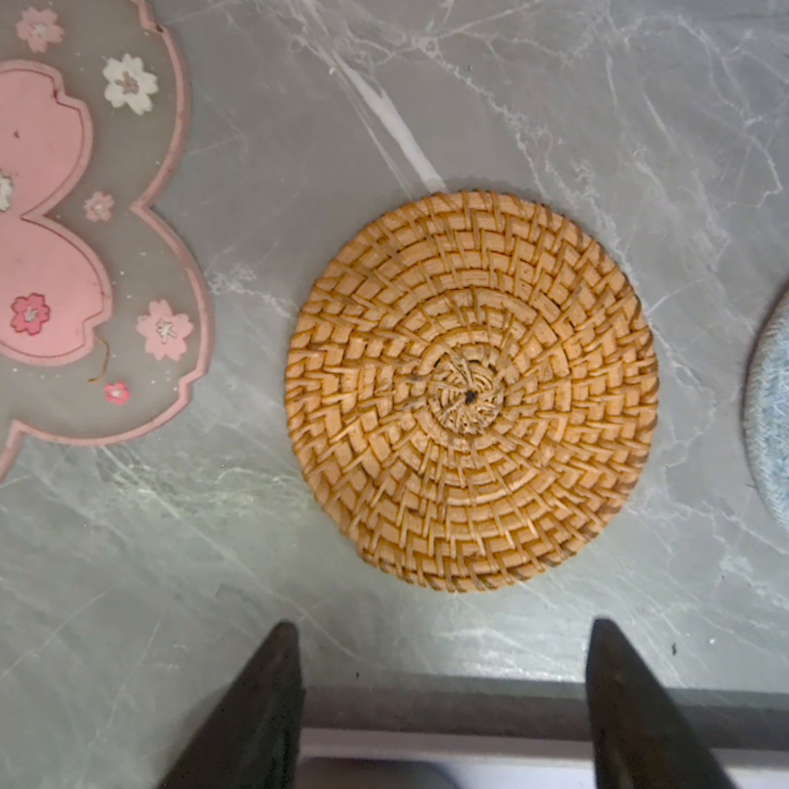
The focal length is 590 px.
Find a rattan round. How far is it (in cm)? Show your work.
Pixel: (469, 365)
Opposite edges: (352, 240), (592, 538)
Size in pixels = sqrt((592 - 352)^2 + (538 - 240)^2) = 383 px
Actual size ≈ 10.7 cm
Depth = focal length * actual size / size in pixels = 590 * 10.7 / 383 = 16.5 cm
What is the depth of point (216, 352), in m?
0.167
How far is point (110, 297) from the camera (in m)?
0.163
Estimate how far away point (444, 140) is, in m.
0.169
